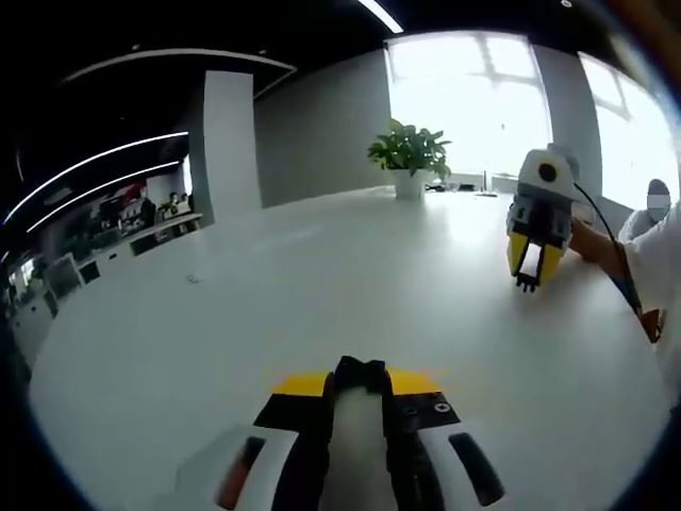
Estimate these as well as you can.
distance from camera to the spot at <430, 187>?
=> 1363 millimeters
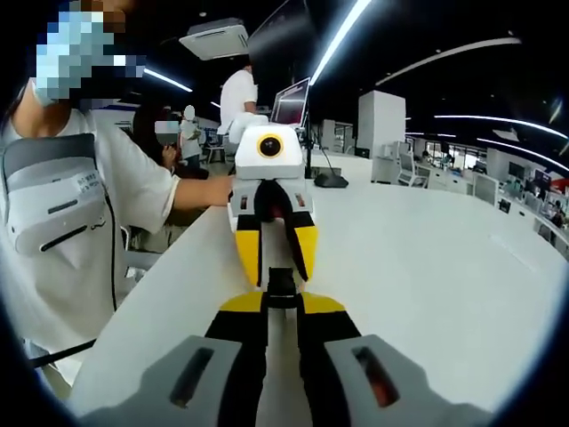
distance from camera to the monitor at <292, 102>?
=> 799 millimeters
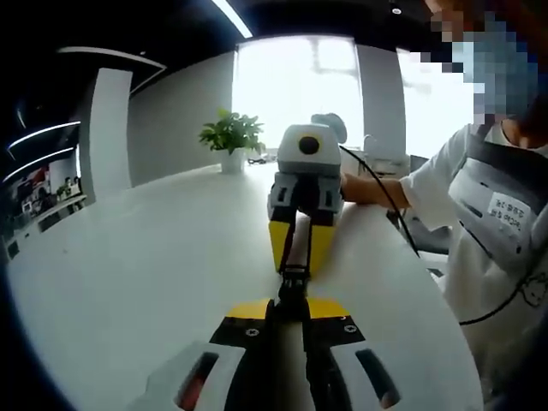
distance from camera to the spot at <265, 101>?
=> 2156 millimeters
